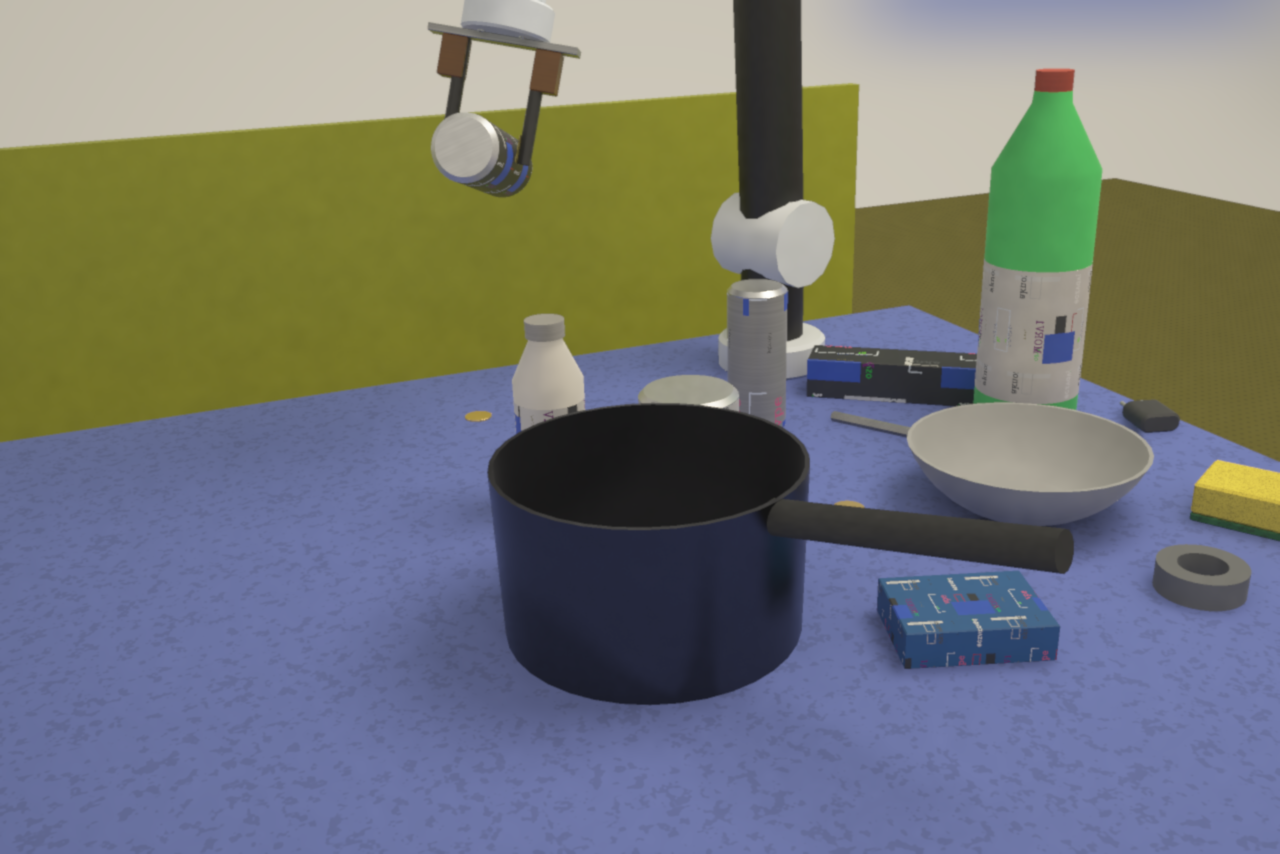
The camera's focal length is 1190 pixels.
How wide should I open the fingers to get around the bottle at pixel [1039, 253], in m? 0.086
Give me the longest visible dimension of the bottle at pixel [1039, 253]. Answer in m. 0.274
